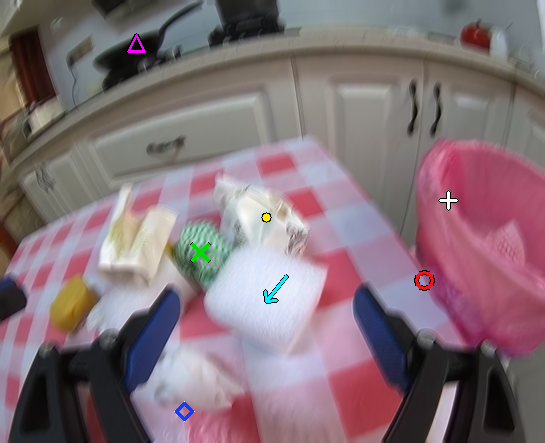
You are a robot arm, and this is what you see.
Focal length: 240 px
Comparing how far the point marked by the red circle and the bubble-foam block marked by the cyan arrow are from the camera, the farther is the point marked by the red circle.
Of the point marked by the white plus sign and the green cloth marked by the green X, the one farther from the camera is the green cloth marked by the green X.
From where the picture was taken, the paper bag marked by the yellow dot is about 20.1cm away.
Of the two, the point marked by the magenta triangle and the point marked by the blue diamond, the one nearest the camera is the point marked by the blue diamond.
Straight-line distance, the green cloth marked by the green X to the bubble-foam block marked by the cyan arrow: 9.2cm.
